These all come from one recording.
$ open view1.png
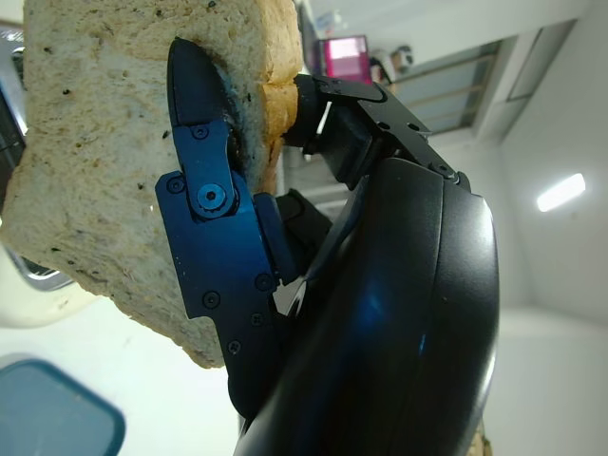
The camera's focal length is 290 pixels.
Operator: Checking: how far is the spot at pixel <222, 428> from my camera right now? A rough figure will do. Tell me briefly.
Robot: Looks like 49 cm.
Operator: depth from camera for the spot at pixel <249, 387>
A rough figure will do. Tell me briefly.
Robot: Close to 7 cm.
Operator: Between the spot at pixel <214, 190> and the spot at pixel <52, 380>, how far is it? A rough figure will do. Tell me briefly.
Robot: I'd say 35 cm.
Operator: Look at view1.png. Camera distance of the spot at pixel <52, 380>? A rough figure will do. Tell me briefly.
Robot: The spot at pixel <52, 380> sits about 28 cm away.
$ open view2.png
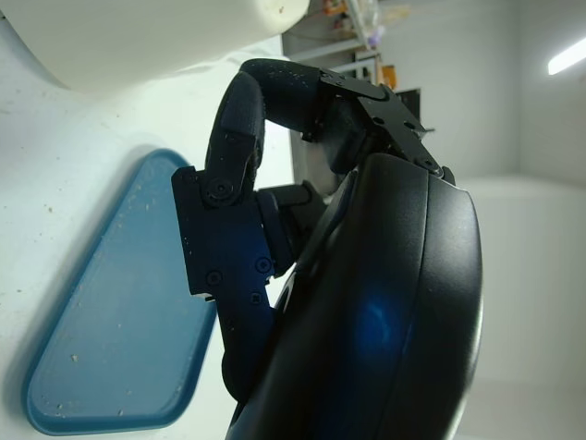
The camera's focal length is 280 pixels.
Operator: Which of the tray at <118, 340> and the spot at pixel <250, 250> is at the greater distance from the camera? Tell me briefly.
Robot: The farther one is the tray at <118, 340>.
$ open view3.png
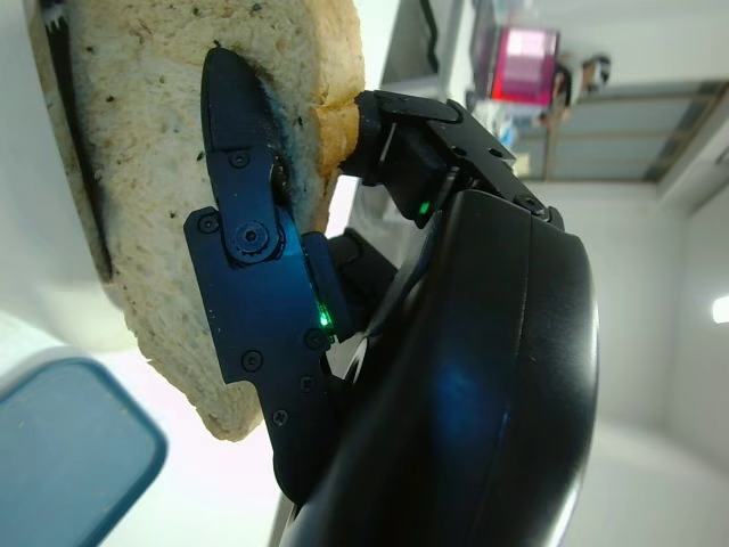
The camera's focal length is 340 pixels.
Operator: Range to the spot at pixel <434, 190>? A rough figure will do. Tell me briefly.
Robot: Looks like 10 cm.
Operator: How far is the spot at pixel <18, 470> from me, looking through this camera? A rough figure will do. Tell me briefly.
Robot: 24 cm or so.
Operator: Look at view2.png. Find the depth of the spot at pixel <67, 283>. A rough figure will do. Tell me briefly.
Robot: Estimated at 19 cm.
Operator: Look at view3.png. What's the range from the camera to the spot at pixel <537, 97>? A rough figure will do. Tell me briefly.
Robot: Maybe 129 cm.
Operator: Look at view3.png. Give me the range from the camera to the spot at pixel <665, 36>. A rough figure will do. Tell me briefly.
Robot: I'd say 211 cm.
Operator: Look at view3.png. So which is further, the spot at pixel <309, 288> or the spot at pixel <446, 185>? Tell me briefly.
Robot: The spot at pixel <446, 185> is deeper.
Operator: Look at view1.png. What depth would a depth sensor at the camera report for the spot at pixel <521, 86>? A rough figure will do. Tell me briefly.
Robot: That's 317 cm.
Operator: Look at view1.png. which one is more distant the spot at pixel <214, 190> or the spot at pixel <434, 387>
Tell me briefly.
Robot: The spot at pixel <214, 190>, by depth.
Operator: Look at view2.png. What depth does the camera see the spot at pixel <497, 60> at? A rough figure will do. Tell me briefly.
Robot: The spot at pixel <497, 60> sits about 327 cm away.
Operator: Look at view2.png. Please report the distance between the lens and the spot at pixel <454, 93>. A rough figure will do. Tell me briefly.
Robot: Its depth is about 339 cm.
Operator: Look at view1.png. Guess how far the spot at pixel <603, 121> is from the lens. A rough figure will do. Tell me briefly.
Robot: It's 241 cm away.
